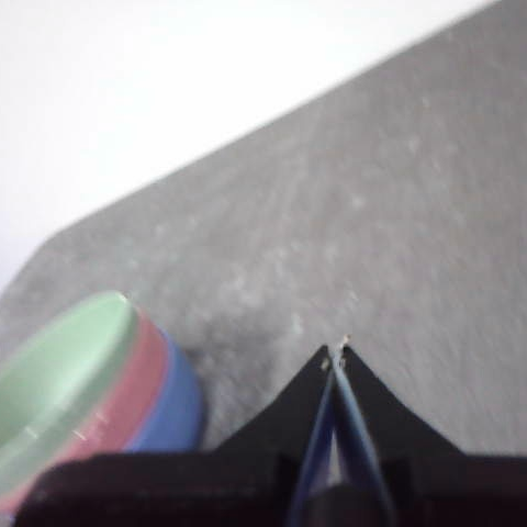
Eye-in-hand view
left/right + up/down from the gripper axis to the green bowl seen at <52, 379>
Left 8.9 in; down 6.3 in
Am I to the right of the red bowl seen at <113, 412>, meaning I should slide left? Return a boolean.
True
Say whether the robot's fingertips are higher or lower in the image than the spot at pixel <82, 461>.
Higher
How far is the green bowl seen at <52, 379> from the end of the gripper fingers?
Approx. 14.0 in
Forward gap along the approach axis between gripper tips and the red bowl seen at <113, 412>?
Approx. 5.0 in
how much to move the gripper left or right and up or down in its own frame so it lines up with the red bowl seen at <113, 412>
Left 5.1 in; down 4.6 in
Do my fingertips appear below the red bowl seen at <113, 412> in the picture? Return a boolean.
False
